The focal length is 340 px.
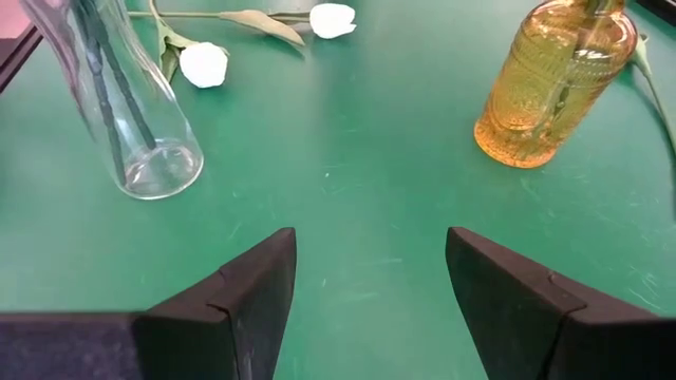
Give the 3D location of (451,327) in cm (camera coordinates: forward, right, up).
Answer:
(18.6, 6.0, -7.4)

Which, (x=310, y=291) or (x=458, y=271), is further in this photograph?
(x=310, y=291)

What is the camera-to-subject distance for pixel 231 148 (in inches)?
10.16

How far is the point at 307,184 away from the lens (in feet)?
0.788

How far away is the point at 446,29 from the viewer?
0.382 m

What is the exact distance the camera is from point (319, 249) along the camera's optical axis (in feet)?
0.689

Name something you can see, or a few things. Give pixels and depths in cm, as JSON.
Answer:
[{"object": "amber vase", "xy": [555, 86], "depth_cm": 20.6}]

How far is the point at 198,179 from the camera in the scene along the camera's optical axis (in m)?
0.239

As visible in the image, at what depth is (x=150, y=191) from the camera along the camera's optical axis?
0.225 metres

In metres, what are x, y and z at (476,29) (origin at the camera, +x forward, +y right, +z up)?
(0.385, 0.154, 0.181)

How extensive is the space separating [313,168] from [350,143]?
0.038 m

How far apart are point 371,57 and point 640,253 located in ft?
0.866

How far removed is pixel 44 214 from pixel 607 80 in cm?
35.3

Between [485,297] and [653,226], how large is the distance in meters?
0.231

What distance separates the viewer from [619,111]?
0.307m

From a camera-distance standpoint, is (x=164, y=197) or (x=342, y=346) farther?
(x=164, y=197)

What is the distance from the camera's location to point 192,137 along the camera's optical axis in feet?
0.768

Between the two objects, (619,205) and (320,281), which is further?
(619,205)
